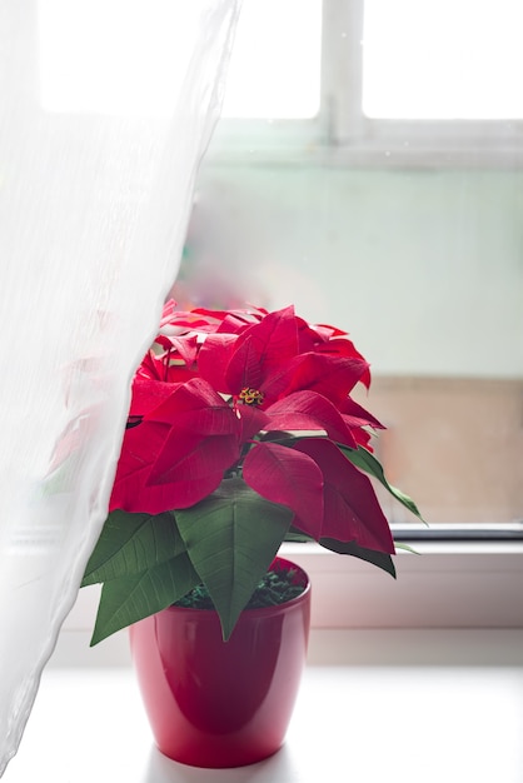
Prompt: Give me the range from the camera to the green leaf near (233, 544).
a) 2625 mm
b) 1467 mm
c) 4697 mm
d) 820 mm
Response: d) 820 mm

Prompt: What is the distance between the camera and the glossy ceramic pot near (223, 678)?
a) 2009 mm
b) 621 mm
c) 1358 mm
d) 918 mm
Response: d) 918 mm

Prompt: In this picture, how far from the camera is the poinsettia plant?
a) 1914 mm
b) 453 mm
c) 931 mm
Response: c) 931 mm

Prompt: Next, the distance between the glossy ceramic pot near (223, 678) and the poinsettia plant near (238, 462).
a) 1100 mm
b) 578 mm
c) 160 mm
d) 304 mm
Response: c) 160 mm

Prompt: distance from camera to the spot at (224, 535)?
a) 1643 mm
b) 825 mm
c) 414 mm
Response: b) 825 mm

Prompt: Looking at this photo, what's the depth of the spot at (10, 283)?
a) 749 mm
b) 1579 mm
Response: a) 749 mm

